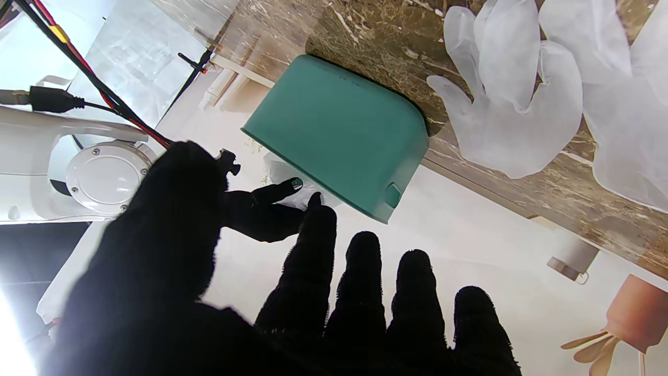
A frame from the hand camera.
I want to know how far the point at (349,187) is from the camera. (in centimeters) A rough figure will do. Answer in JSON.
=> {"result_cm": 34}
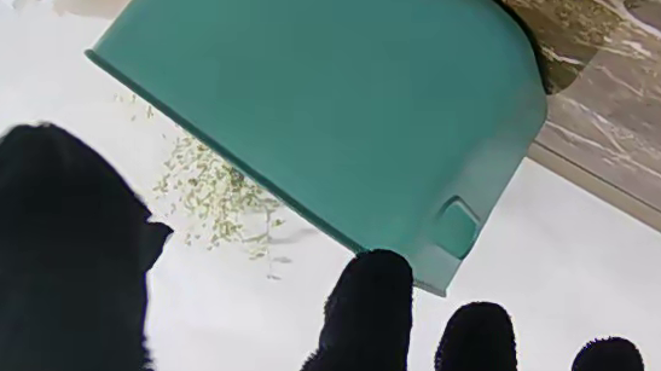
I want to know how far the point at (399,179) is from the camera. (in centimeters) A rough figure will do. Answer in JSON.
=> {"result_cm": 33}
